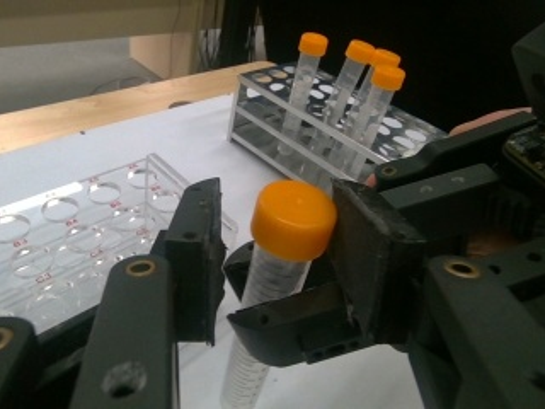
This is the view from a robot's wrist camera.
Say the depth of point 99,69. approx. 2.00 meters
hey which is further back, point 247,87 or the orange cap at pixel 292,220 point 247,87
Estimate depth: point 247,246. approx. 0.13 meters
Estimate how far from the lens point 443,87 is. approx. 1.08 meters
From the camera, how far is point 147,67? approx. 2.08 meters
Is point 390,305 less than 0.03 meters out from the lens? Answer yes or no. no
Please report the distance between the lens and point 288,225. approx. 0.09 meters
